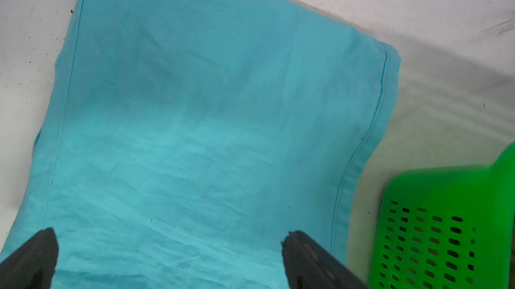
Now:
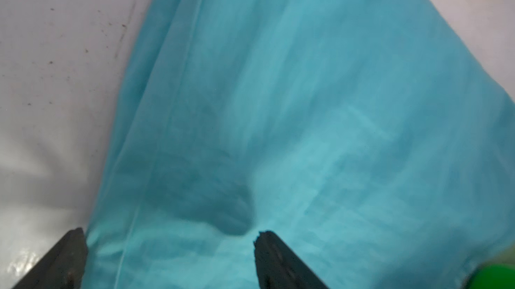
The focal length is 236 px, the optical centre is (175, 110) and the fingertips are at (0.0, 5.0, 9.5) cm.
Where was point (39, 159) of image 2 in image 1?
[26, 110]
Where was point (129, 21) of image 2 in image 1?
[66, 36]
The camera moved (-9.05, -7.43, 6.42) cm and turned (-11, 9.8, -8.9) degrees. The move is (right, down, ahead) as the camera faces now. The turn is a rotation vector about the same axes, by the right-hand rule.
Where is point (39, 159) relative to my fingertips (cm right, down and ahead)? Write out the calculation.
Same point in image 1: (26, 110)
Lens distortion: small
With the camera's turn undone = (26, 110) rotated by (11, -9.8, 8.9) degrees = (-38, 30)
Shift in y = 30 − 159 = -129 px
Pixels from centre = 30 − 110 = -80 px
Depth = (focal length × move down − pixels from centre × move ahead) / shift = (236 × (-7.43) − (-80) × 6.42) / (-129) = (-1753.48 − (-513.6)) / (-129) = -1239.88 / (-129) = 9.6 cm
Right of the camera = (x − centre x) × depth / focal length = (39 − 175) × 9.6 / 236 = -5.5 cm
Down from the camera = (y − centre y) × depth / focal length = (159 − 110) × 9.6 / 236 = 2.0 cm
From the fingertips = (right, down, depth) − fingertips = (-5.5, 2.0, 9.6) − (0.0, 5.0, 9.5) = (-5.5, -3.0, 0.1) cm
Between the fingers? no
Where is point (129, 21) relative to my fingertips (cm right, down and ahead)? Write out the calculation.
Same point in image 1: (66, 36)
Lens distortion: small
With the camera's turn undone = (66, 36) rotated by (11, -9.8, 8.9) degrees = (18, -52)
Shift in x = 18 − 129 = -111 px
Pixels from centre = 18 − 175 = -157 px
Depth = (focal length × move right − pixels from centre × move ahead) / shift = (236 × (-9.05) − (-157) × 6.42) / (-111) = (-2135.8 − (-1007.94)) / (-111) = -1127.86 / (-111) = 10.2 cm
Right of the camera ≈ -2.0 cm
Down from the camera ≈ -3.6 cm
From the fingertips = (right, down, depth) − fingertips = (-2.0, -3.6, 10.2) − (0.0, 5.0, 9.5) = (-2.0, -8.6, 0.7) cm
Between the fingers? no
